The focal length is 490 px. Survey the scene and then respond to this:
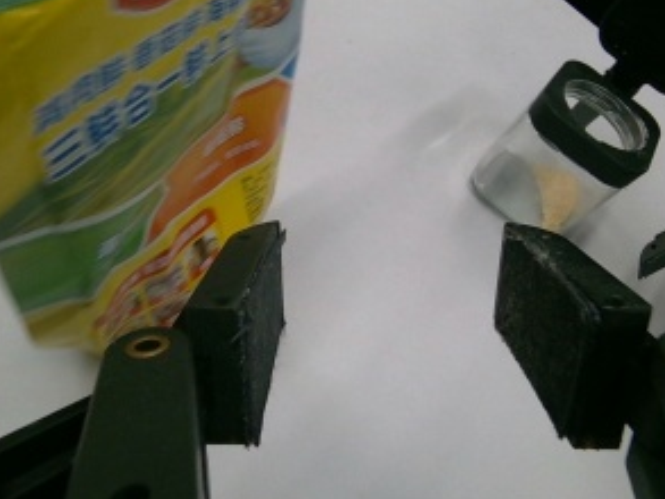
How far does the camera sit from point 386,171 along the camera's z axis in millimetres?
320

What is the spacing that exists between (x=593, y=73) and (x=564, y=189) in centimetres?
8.0

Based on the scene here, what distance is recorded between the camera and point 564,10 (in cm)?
52.0

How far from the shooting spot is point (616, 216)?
1.232 ft

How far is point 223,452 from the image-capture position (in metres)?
0.206

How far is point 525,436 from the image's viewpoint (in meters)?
0.259

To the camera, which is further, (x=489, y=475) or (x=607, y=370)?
(x=489, y=475)

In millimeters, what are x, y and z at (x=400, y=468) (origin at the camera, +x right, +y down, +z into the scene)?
(32, 102, 228)

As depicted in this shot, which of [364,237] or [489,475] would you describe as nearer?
[489,475]

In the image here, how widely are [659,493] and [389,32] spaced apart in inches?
15.45

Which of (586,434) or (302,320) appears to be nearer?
(586,434)

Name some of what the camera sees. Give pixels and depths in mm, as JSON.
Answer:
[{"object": "jar", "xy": [566, 153], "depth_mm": 276}]

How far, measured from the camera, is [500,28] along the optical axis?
1.502ft

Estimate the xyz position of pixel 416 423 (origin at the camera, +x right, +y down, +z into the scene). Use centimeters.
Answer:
(4.2, 8.6, 24.2)

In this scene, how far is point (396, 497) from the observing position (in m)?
0.220

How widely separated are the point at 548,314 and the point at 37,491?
8.0 centimetres

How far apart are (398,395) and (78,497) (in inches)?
8.31

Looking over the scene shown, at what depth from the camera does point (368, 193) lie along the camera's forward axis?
305 mm
